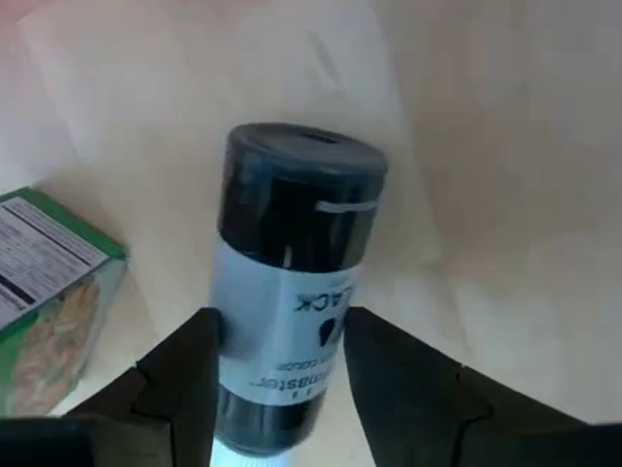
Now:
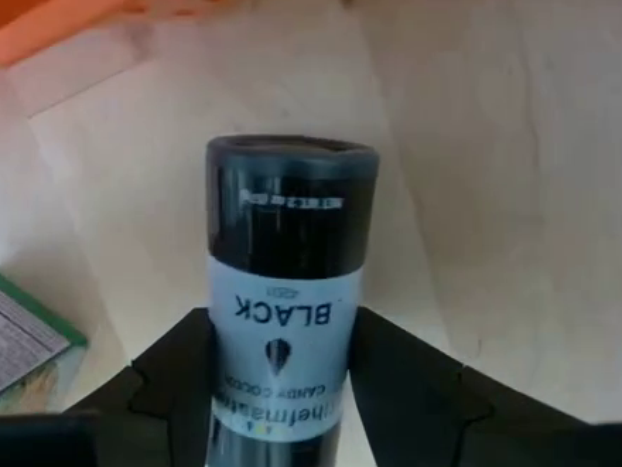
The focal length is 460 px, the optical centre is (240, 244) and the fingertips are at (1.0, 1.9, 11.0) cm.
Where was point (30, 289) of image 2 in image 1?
[66, 201]
